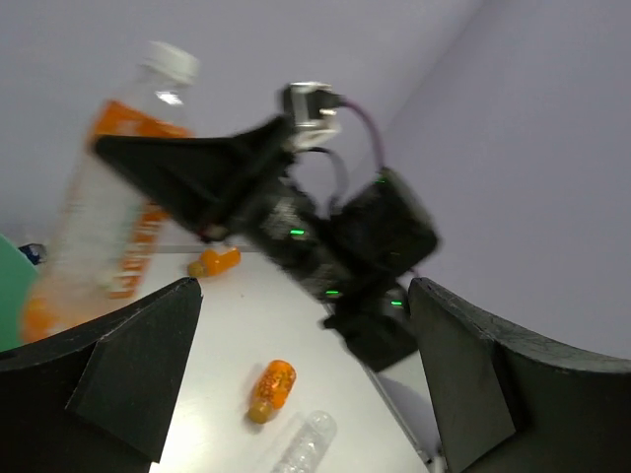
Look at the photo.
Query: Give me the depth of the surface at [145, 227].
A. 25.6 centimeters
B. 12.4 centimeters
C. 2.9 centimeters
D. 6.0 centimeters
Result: A
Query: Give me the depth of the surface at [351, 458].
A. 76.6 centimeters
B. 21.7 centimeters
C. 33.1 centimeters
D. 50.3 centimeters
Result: A
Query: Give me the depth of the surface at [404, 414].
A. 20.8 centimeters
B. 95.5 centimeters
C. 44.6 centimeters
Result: B
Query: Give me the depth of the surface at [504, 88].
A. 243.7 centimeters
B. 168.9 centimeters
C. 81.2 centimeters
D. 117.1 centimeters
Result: C
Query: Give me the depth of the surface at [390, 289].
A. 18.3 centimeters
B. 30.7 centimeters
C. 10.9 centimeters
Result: B
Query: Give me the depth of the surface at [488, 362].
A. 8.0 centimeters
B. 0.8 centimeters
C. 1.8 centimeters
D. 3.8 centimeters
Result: A
